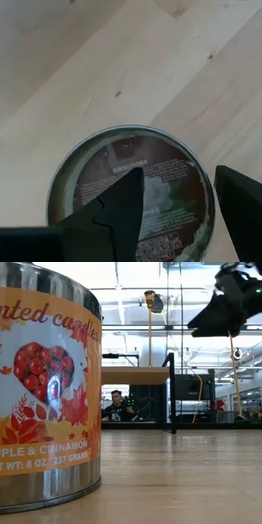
[request] At what distance from the camera does the surface at (157, 84) appear?
A: 19.8 cm B: 13.7 cm C: 28.5 cm
[reply] A: 19.8 cm
[request] From the surface at (1, 108), how far is the surface at (114, 118)?
A: 5.5 cm B: 9.9 cm
[reply] B: 9.9 cm
[request] Any idea how far the surface at (24, 54) is from the surface at (157, 84)?
A: 6.7 cm B: 12.1 cm
[reply] B: 12.1 cm
[request] in the picture how much farther away the surface at (1, 108) is than the surface at (254, 123)
A: 3.3 cm B: 0.7 cm C: 0.3 cm D: 1.5 cm
[reply] A: 3.3 cm
[request] Quick one: depth of the surface at (177, 87)?
A: 60.0 cm B: 34.2 cm C: 11.1 cm D: 19.5 cm
[reply] D: 19.5 cm
[request] I need to know: is the surface at (91, 78) over 30 cm from the camera?
A: Yes B: No
[reply] B: No
[request] Kindly provide the distance between the surface at (177, 87) and the surface at (254, 123).
A: 6.9 cm B: 9.9 cm
[reply] A: 6.9 cm
[request] What distance separates the surface at (114, 118) from the camera?
A: 40.6 cm B: 20.0 cm
[reply] B: 20.0 cm
